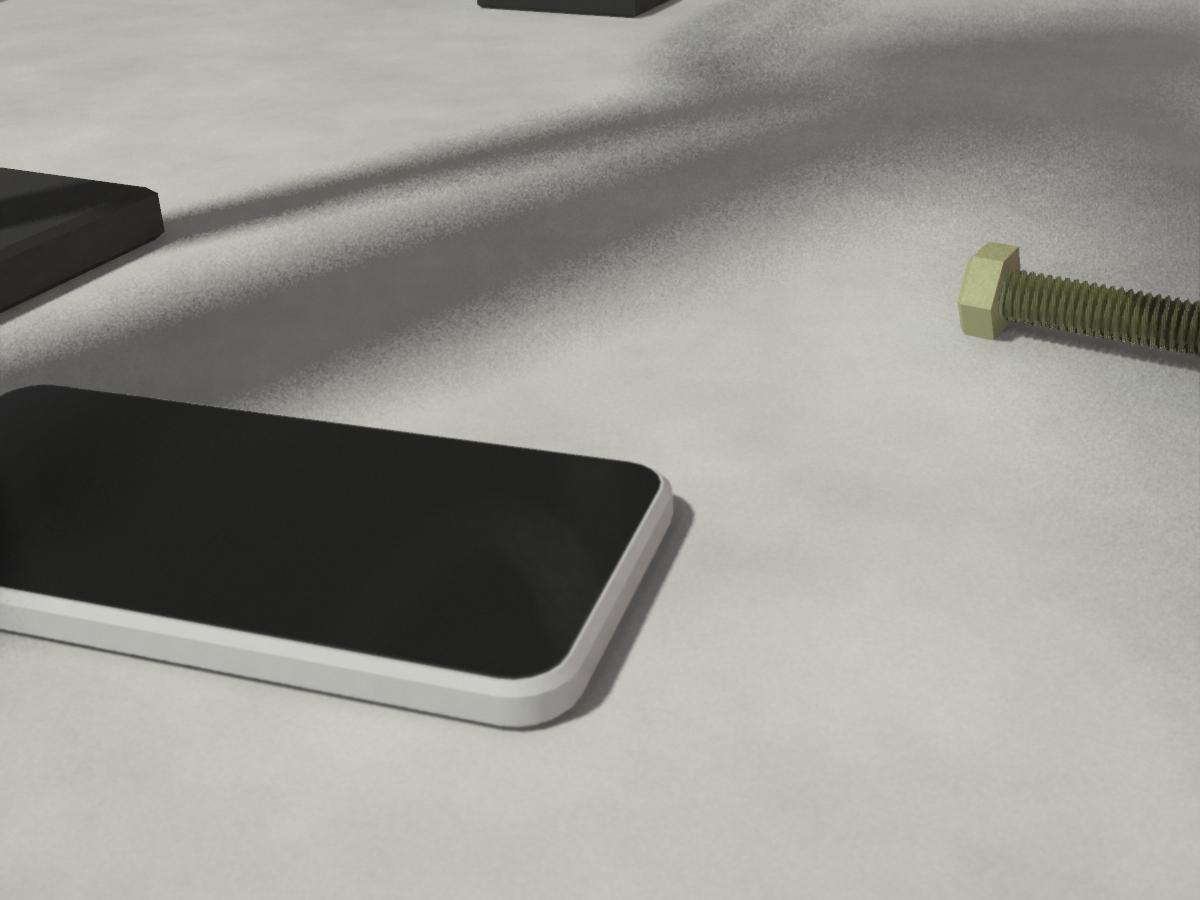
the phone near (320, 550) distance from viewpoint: 9 inches
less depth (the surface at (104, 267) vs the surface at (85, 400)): the surface at (85, 400)
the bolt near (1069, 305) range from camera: 12 inches
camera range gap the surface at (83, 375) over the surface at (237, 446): 2 inches
